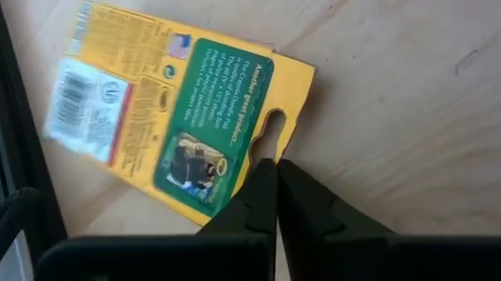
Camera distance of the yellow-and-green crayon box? 12.0 centimetres
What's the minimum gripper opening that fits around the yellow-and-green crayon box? 7.0 centimetres
